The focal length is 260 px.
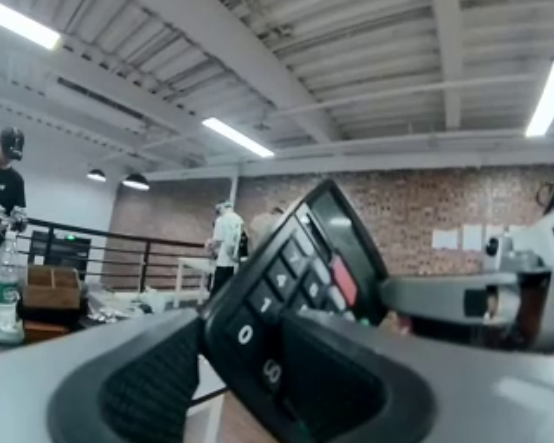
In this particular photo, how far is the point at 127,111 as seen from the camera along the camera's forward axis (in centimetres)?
320.3

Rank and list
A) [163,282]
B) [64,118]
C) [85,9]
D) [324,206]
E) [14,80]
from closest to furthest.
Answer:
[324,206] → [85,9] → [14,80] → [64,118] → [163,282]

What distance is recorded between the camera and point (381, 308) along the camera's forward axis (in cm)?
19.5

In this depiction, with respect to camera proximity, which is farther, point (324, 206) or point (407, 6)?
point (407, 6)

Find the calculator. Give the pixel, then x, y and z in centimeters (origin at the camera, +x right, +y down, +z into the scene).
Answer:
(314, 260), at (2.0, 2.1, 14.1)

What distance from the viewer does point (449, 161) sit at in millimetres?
3158

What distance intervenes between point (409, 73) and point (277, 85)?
55.00 inches

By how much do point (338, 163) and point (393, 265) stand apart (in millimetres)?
1689

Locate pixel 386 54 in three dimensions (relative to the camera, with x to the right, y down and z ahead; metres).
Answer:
(1.102, -1.538, 2.144)

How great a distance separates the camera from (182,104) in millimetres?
3426

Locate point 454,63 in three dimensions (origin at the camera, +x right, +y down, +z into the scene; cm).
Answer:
(153.4, -124.4, 178.2)

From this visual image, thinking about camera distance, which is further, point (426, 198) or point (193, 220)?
point (193, 220)

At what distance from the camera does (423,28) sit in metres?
1.751

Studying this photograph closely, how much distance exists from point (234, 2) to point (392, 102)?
87.82 inches

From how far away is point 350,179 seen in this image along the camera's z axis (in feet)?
12.739

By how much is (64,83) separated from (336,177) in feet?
13.478

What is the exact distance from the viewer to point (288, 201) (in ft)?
14.399

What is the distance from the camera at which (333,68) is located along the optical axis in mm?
2454
